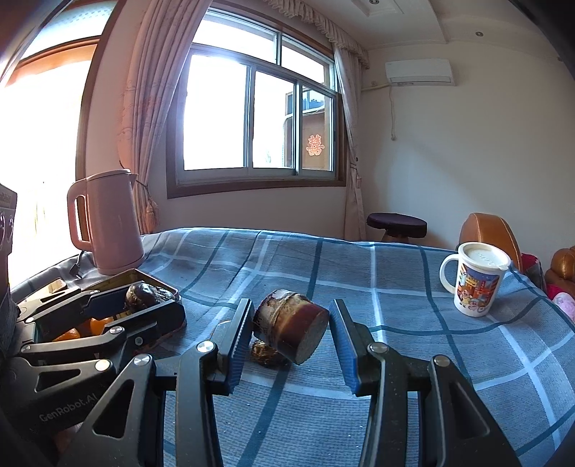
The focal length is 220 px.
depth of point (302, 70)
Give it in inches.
65.9
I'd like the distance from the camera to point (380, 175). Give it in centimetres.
227.1
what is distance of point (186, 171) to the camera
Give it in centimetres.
116.9
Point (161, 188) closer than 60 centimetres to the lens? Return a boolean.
False
